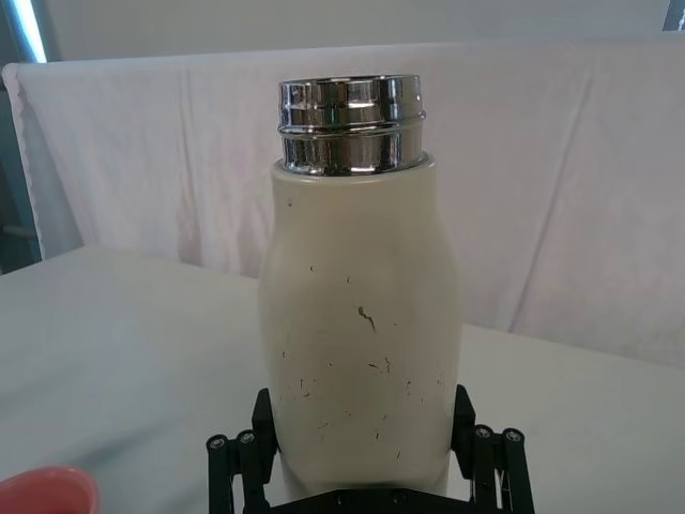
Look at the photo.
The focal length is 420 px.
**distance point (236, 129) and the thermos at (360, 353)
Measure in metres. Number only.**
0.547

**For my depth test, please say which of point (353, 258) and point (230, 458) is the farther object.**
point (230, 458)

**Let me know the depth of the thermos at (360, 353). Measure in metres. Number only.**
0.121

**Distance of point (322, 475) from the lens (metres)? Number only.**
0.142

**Under 0.21 meters from the camera, point (661, 155)?**
No.

**Find which of point (186, 373) and point (236, 129) lies farther from the camera.**
point (236, 129)

**Estimate how far from the lens point (519, 65) is. Measure in metres. Number only.**
0.424

